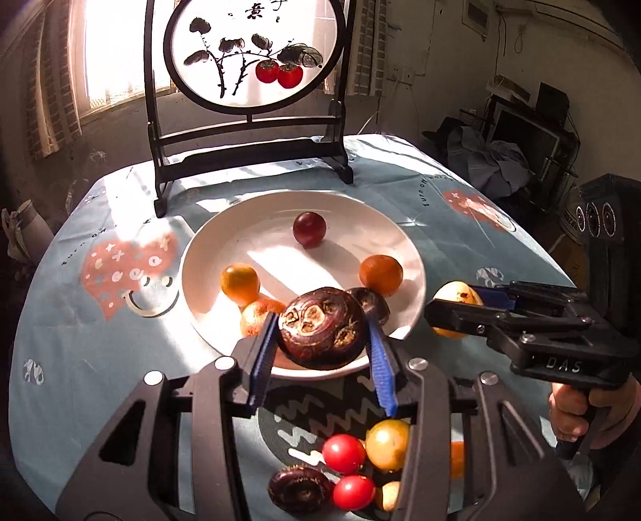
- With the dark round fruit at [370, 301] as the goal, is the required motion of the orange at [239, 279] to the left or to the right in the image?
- right
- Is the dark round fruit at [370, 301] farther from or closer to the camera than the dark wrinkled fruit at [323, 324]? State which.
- farther
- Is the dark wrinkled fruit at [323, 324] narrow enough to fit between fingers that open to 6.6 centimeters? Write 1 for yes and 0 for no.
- 1
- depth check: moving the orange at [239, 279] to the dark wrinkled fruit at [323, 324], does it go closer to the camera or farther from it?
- closer
